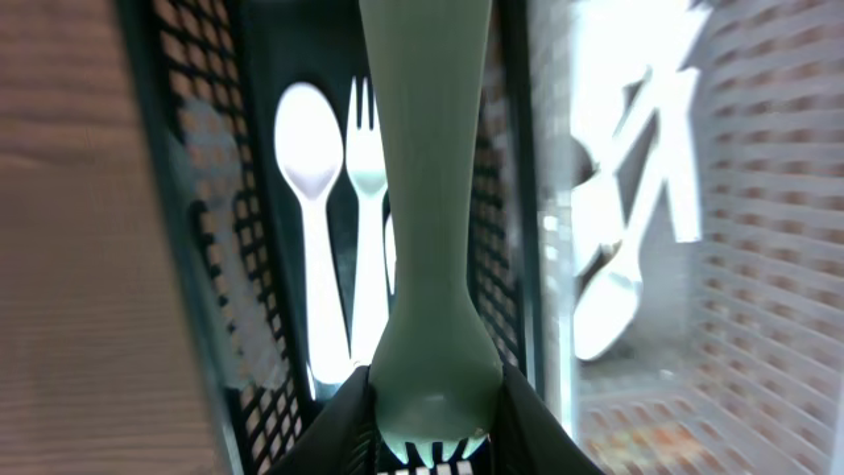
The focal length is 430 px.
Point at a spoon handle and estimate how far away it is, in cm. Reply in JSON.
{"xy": [326, 323], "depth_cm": 23.8}
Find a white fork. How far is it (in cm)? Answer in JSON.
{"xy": [364, 152], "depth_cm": 21.9}
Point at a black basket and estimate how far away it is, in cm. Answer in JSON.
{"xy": [224, 77], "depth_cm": 18.3}
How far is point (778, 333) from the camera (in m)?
0.211
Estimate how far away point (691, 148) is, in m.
0.238
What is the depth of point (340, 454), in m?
0.060
